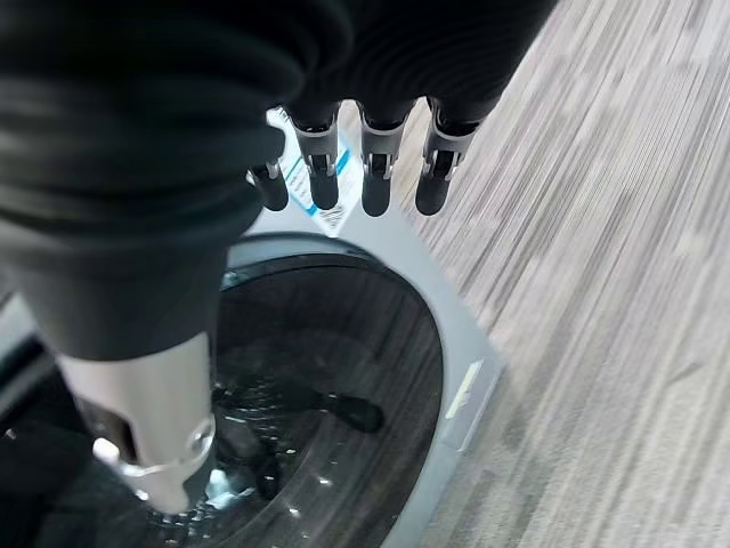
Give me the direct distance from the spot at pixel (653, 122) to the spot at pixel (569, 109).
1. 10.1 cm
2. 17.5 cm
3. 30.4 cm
2. 17.5 cm

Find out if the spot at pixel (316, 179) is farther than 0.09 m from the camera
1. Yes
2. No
1. Yes

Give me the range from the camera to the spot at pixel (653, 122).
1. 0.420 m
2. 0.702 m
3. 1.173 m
2. 0.702 m

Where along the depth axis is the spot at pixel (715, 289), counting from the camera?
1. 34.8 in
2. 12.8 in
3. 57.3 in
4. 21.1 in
4. 21.1 in

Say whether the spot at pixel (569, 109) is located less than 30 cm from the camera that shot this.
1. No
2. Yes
1. No

